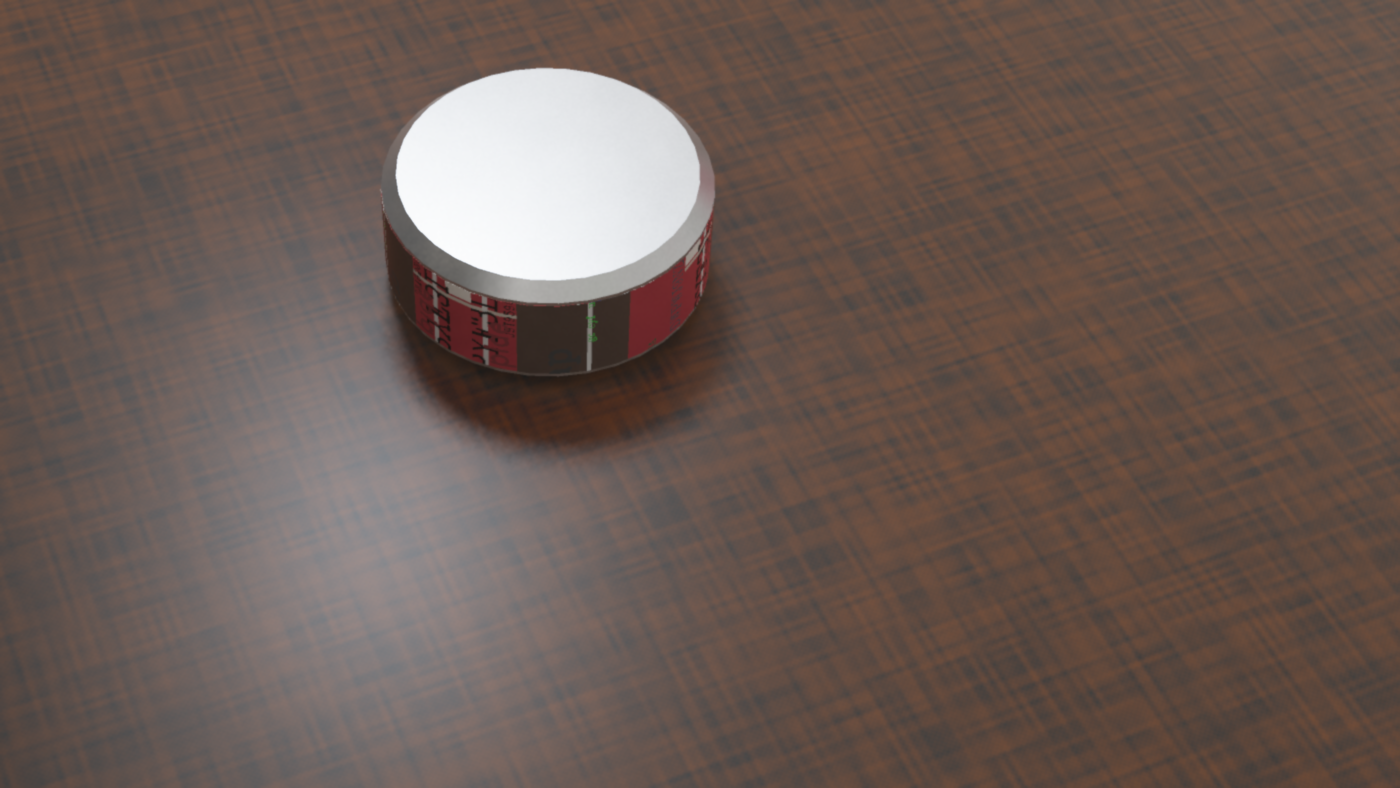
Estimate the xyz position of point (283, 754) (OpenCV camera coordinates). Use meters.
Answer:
(-0.093, 0.080, 0.557)

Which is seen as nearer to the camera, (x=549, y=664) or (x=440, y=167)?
(x=549, y=664)

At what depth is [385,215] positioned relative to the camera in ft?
2.06

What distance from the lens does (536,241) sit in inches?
24.25

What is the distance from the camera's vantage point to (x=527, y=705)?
56.8 centimetres

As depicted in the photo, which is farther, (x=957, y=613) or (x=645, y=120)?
(x=645, y=120)

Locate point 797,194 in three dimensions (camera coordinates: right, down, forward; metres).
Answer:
(0.027, -0.055, 0.681)

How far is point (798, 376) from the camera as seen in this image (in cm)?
63.8

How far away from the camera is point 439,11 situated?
72.4cm

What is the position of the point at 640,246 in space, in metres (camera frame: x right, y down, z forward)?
(-0.015, -0.036, 0.617)

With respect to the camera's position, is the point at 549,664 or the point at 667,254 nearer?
the point at 549,664

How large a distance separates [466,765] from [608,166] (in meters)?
0.16

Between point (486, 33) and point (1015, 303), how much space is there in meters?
0.18

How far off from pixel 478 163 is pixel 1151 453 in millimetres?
185

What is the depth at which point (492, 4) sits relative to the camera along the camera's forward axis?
2.385 feet

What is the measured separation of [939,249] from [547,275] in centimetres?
11.9

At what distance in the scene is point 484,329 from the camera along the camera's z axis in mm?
619

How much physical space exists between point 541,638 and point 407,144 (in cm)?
13.8

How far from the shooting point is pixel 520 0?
729mm

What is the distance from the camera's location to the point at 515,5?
2.386 ft

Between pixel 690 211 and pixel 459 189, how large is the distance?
5.8 cm
